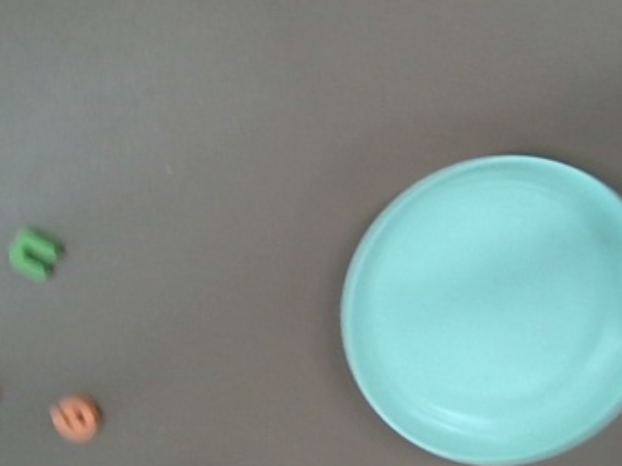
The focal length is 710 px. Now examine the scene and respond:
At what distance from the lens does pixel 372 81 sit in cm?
42.0

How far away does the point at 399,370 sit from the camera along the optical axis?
44.4 centimetres

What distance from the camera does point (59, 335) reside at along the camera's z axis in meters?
0.464

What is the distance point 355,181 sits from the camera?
0.432 metres

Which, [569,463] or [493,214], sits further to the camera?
[569,463]

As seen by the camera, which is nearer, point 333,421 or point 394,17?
point 394,17

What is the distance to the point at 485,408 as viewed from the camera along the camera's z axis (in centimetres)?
45.0

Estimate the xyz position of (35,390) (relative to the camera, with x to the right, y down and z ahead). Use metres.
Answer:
(-0.175, 0.102, 0.473)

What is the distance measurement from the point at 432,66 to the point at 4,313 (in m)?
0.302

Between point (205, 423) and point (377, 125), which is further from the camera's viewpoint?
point (205, 423)

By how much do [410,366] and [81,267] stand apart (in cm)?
21.2

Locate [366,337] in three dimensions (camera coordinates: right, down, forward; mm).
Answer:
(35, 65, 435)

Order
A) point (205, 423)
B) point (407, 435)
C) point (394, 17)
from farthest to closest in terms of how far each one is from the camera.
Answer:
point (205, 423) > point (407, 435) > point (394, 17)

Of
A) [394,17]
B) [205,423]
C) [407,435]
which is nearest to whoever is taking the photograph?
[394,17]

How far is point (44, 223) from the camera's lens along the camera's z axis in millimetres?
450

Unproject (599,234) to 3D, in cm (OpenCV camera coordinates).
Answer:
(17.7, 0.1, 41.8)

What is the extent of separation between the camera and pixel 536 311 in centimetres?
43.5

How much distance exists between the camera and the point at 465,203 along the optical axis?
0.422 metres

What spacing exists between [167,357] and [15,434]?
115mm

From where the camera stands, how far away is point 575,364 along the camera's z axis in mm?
440

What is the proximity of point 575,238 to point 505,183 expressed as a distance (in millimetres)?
58

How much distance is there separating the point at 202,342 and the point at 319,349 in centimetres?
7.4

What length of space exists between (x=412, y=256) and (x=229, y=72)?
151 mm
